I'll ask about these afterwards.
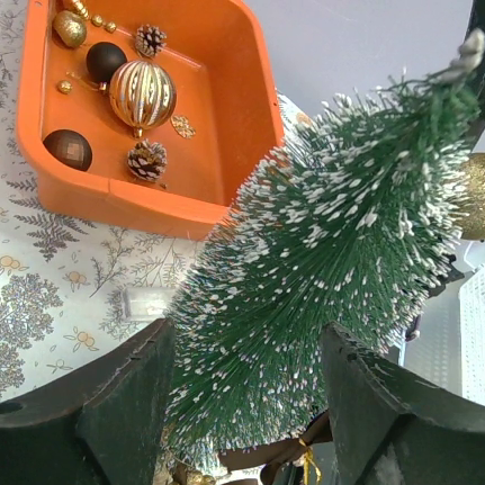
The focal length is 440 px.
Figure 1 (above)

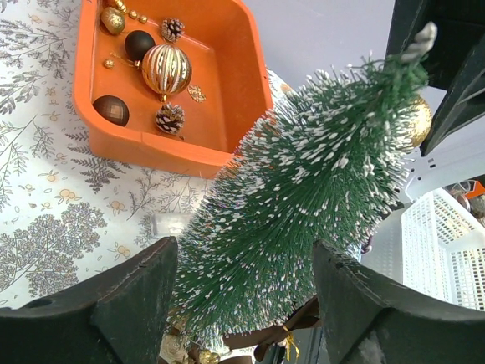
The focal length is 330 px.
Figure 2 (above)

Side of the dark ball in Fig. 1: left.
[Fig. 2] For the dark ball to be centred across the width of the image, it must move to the right.
